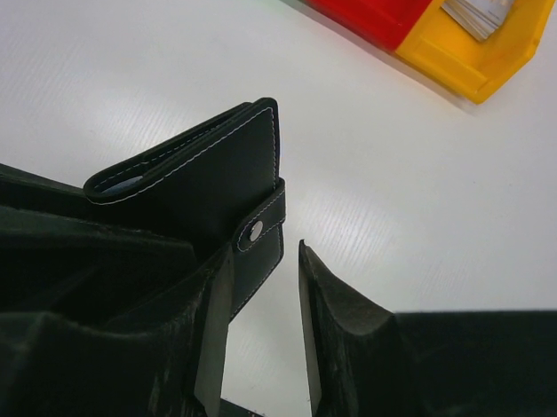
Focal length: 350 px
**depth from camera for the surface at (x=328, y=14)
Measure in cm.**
39.3 cm.

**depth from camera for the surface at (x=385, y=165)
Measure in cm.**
41.1 cm.

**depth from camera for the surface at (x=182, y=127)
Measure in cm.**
37.8 cm.

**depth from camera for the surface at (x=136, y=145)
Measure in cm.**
37.0 cm.

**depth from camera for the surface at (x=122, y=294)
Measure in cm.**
10.5 cm.

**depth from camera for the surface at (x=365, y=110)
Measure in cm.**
40.9 cm.

